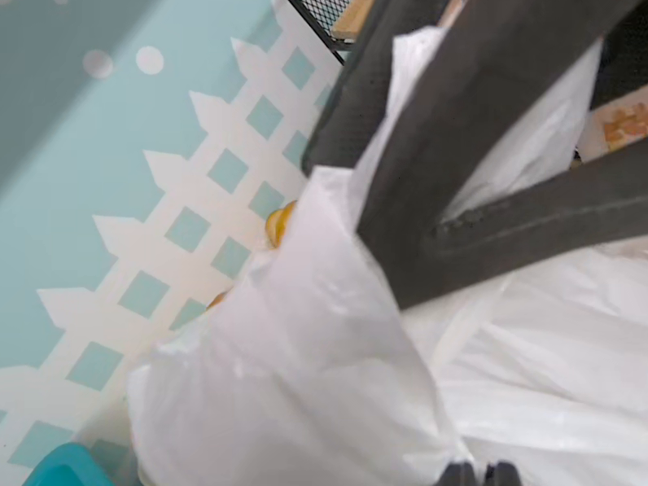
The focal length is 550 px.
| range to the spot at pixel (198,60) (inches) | 20.2 |
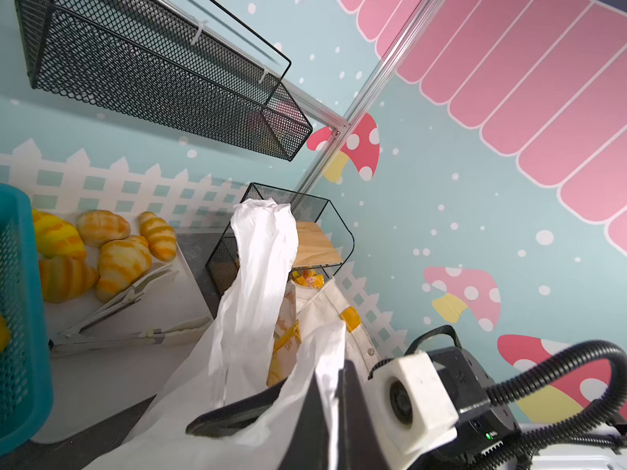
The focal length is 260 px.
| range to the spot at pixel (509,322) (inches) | 23.1 |
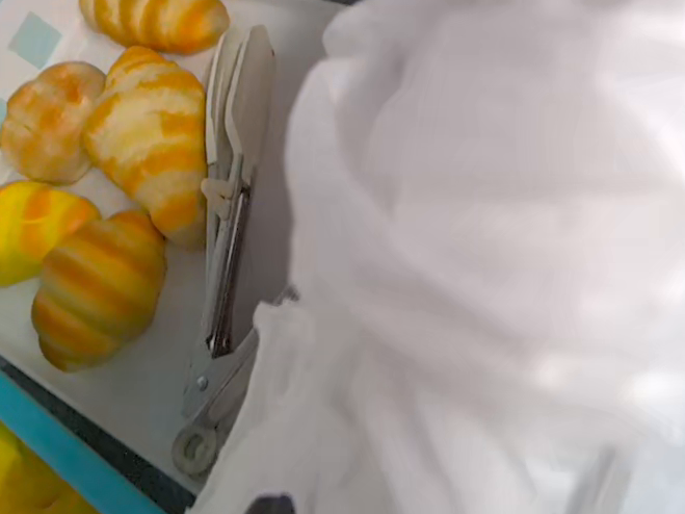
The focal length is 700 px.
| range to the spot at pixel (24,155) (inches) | 18.5 |
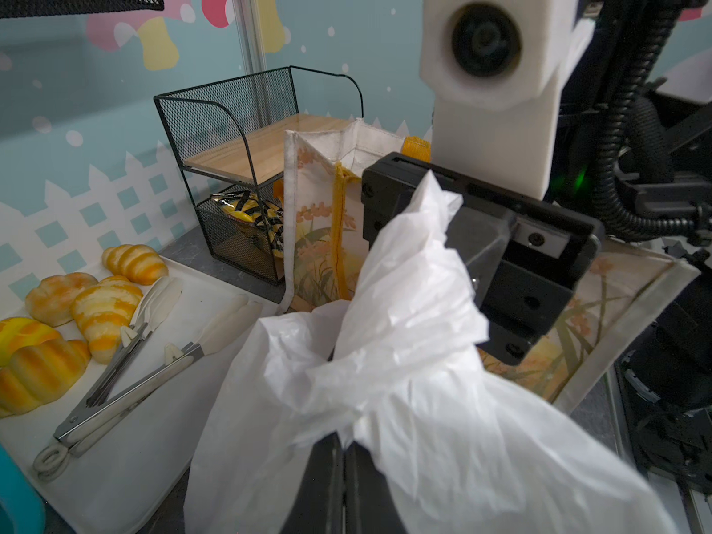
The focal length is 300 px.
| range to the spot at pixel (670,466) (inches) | 11.6 |
